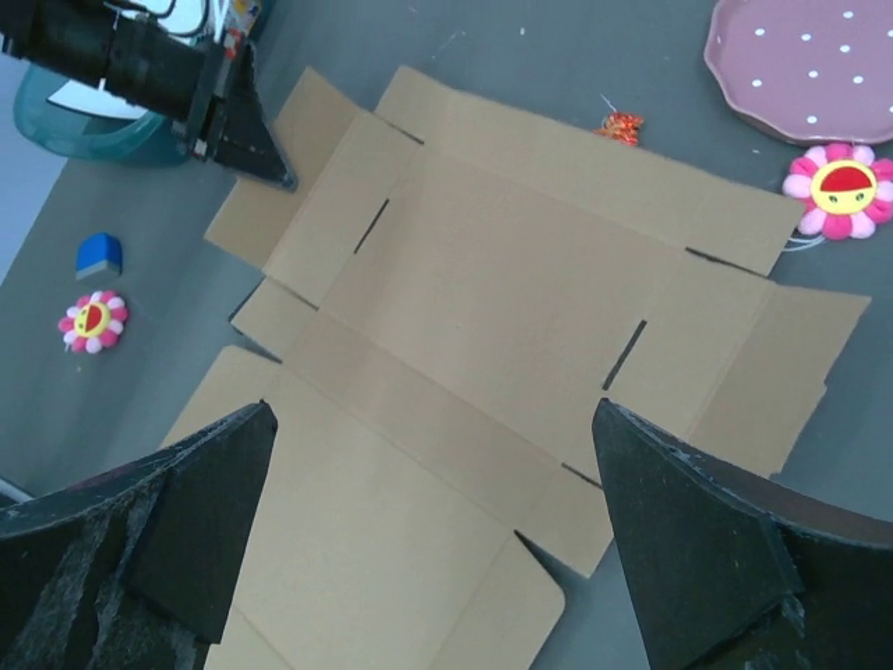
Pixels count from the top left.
Prompt: Is the flower toy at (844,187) most distant from the left or right edge of the photo?
Response: left

Prompt: If the flower toy must end up exactly halfway across the photo, which way does it travel, left or right?
Response: left

